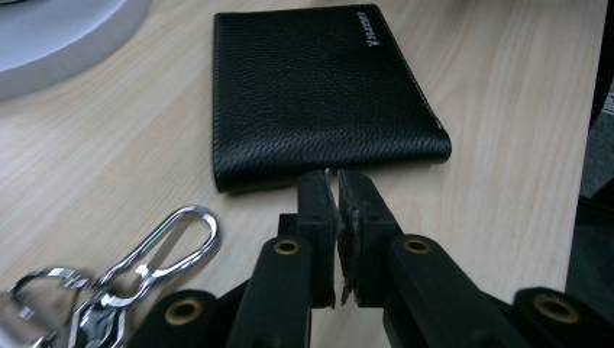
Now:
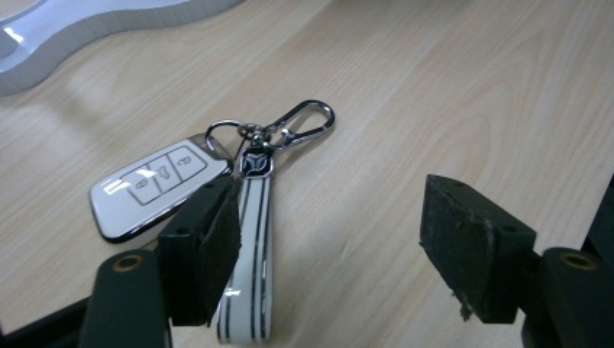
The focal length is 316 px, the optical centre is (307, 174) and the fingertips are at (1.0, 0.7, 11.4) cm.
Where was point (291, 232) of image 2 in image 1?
out of view
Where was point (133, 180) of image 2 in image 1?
out of view
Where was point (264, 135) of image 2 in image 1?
[104, 286]
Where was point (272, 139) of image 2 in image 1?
[123, 285]
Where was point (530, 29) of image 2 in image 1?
[452, 80]
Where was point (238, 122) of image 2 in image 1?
[60, 272]
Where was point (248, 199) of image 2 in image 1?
out of view
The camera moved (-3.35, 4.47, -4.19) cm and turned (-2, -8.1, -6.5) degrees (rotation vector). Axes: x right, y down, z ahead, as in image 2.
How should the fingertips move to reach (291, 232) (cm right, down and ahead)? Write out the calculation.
In image 1: out of view, so can't triangulate
Depth: about 14.4 cm
Right of the camera = (x - centre x) * depth / focal length = (291 - 307) * 14.4 / 316 = -0.7 cm
Down from the camera = (y - centre y) * depth / focal length = (232 - 174) * 14.4 / 316 = 2.6 cm
Offset = (right, down, depth) - fingertips = (-0.7, 2.6, 14.4) - (1.0, 0.7, 11.4) = (-1.7, 1.9, 3.0) cm
Between the fingers? no
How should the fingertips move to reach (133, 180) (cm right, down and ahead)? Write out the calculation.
In image 1: out of view, so can't triangulate
Depth: about 14.4 cm
Right of the camera = (x - centre x) * depth / focal length = (133 - 307) * 14.4 / 316 = -7.9 cm
Down from the camera = (y - centre y) * depth / focal length = (180 - 174) * 14.4 / 316 = 0.3 cm
Offset = (right, down, depth) - fingertips = (-7.9, 0.3, 14.4) - (1.0, 0.7, 11.4) = (-8.9, -0.4, 3.0) cm
Between the fingers? no
